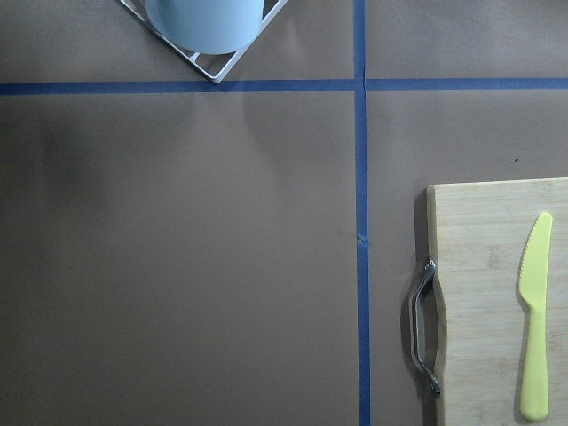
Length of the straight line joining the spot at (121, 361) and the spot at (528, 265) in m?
0.346
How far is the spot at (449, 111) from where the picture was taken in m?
0.355
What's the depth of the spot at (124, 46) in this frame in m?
0.343
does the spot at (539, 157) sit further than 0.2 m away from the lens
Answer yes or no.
yes
